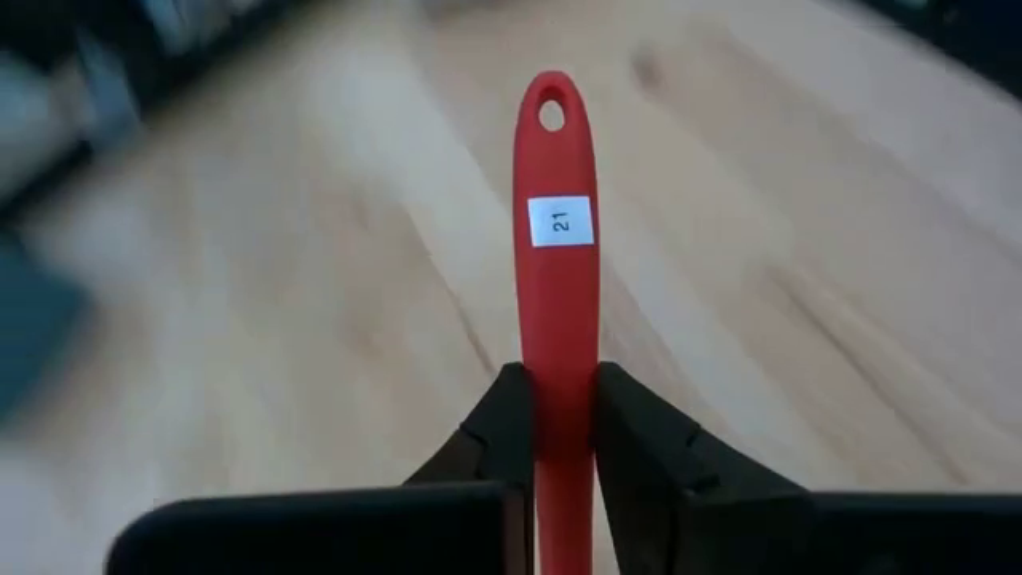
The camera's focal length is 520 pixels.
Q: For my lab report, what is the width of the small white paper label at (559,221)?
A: Edge to edge, the small white paper label at (559,221) spans 0.013 m.
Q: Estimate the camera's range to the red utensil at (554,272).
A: The camera is separated from the red utensil at (554,272) by 0.103 m.
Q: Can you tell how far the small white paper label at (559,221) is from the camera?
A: Along the camera's viewing axis, the small white paper label at (559,221) is 0.104 m out.
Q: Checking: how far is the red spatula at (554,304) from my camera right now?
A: The red spatula at (554,304) appears at a camera distance of 0.103 m.
